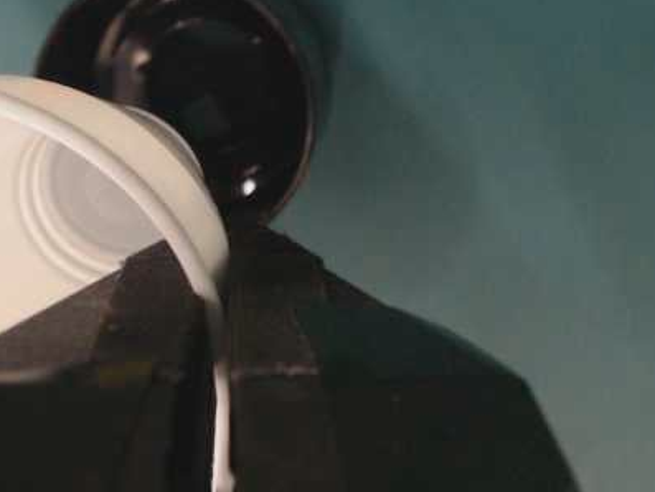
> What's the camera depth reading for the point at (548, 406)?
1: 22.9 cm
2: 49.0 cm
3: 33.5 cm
3
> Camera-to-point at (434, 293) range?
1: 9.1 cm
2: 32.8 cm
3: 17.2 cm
2
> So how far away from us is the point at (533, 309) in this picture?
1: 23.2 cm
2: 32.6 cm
2
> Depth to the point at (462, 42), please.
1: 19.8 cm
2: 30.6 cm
2
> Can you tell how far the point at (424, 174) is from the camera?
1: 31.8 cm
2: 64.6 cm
1
